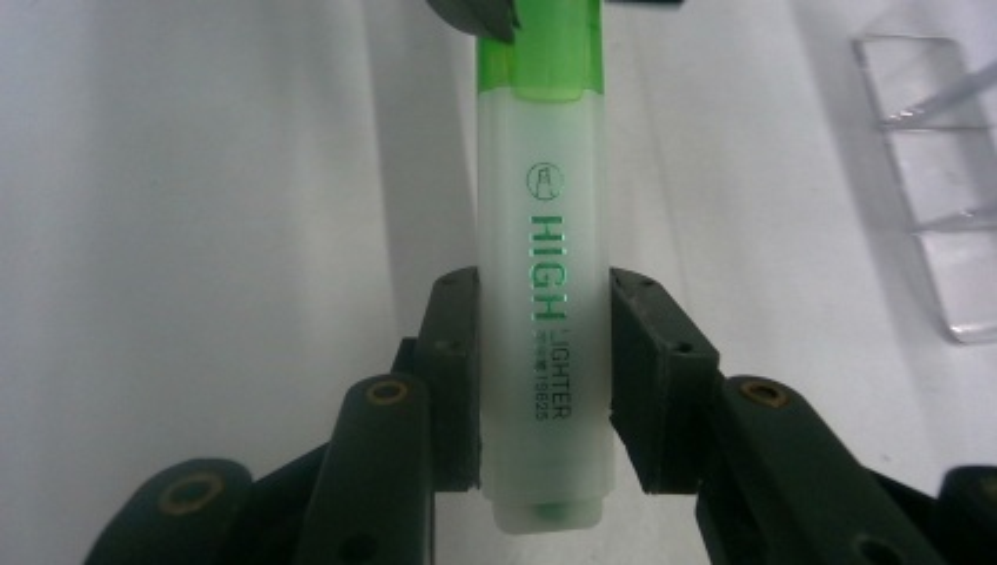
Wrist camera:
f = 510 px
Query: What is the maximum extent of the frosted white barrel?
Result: Approx. 6.7 cm.
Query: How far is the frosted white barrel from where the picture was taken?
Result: Approx. 7.9 cm.
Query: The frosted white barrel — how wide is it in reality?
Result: Approx. 2.0 cm.
